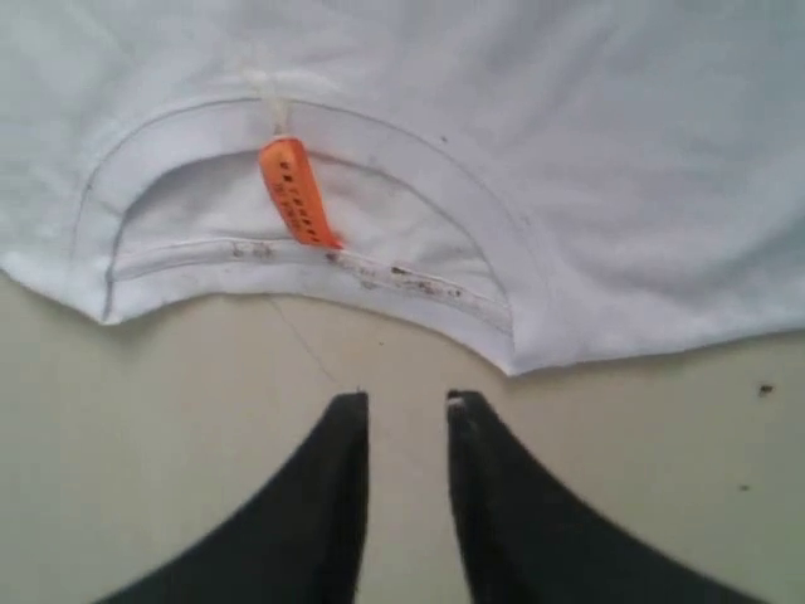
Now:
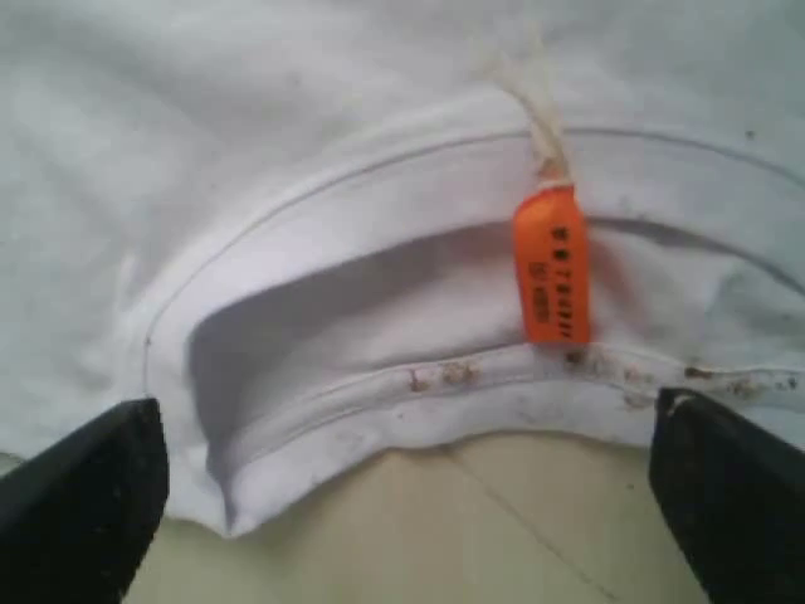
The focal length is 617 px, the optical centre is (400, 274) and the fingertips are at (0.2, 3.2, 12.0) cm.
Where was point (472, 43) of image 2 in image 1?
[333, 31]
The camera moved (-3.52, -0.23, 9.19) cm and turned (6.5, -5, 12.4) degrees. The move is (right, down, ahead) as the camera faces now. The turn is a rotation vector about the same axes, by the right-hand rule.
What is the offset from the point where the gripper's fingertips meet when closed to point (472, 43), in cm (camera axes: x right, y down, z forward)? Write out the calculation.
Same point in image 1: (333, 31)
Lens distortion: small
Corrected for the turn = (333, 31) rotated by (-6.5, 5, -12.4) degrees = (347, 123)
Shift in x = 347 - 472 = -125 px
Pixels from centre = 347 - 400 = -53 px
Depth = (focal length × move right - pixels from centre × move ahead) / shift = (617 × (-3.52) - (-53) × 9.19) / (-125) = (-2171.84 - (-487.07)) / (-125) = -1684.77 / (-125) = 13.5 cm
Right of the camera = (x - centre x) × depth / focal length = (472 - 400) × 13.5 / 617 = 1.6 cm
Down from the camera = (y - centre y) × depth / focal length = (43 - 274) × 13.5 / 617 = -5.1 cm
From the fingertips = (right, down, depth) - fingertips = (1.6, -5.1, 13.5) - (0.2, 3.2, 12.0) = (1.4, -8.3, 1.5) cm
If I closed now, would that point be between the fingertips? no
